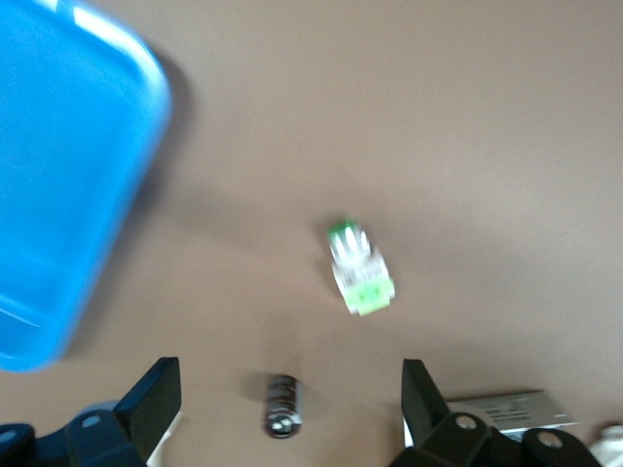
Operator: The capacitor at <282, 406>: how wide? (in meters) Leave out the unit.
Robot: 0.028
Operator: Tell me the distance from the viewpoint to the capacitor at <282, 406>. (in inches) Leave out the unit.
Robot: 11.1
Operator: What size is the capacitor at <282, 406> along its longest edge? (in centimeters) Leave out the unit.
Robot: 4.8
